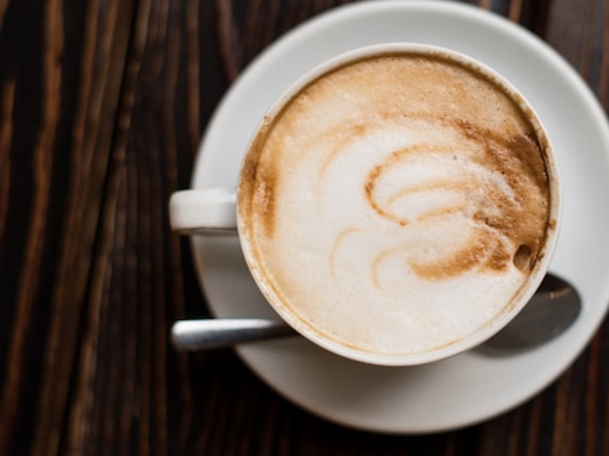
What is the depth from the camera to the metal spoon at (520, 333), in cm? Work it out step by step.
Opposite edges: (177, 351), (580, 300)
Real size across the line of sight ≈ 14.2 cm
Size in pixels = √((580 − 177)² + (351 − 300)²) = 406 px
Focal length ≈ 1130 px
Depth = focal length × real size ÷ size in pixels = 1130 × 14.2 ÷ 406 = 39.5 cm
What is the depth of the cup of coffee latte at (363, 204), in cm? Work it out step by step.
Opposite edges: (167, 206), (561, 206)
Real size across the line of sight ≈ 12.6 cm
Size in pixels = 561 − 167 = 394 px
Depth = focal length × real size ÷ size in pixels = 1130 × 12.6 ÷ 394 = 36.1 cm
